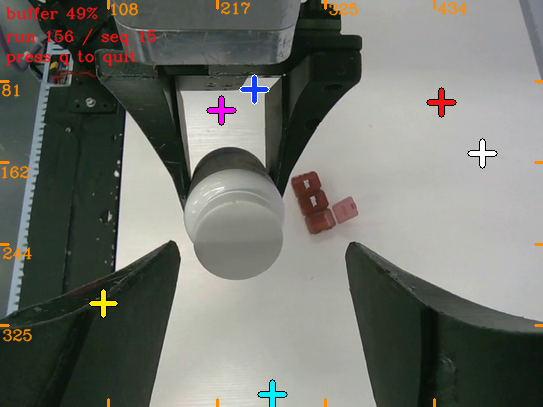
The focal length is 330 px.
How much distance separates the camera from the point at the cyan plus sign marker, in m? 0.423 metres
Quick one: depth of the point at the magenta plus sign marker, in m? 0.522 metres
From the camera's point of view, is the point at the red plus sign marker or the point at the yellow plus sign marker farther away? The point at the red plus sign marker
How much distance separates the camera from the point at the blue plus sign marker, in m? 0.536 metres
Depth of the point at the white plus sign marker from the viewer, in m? 0.530 metres
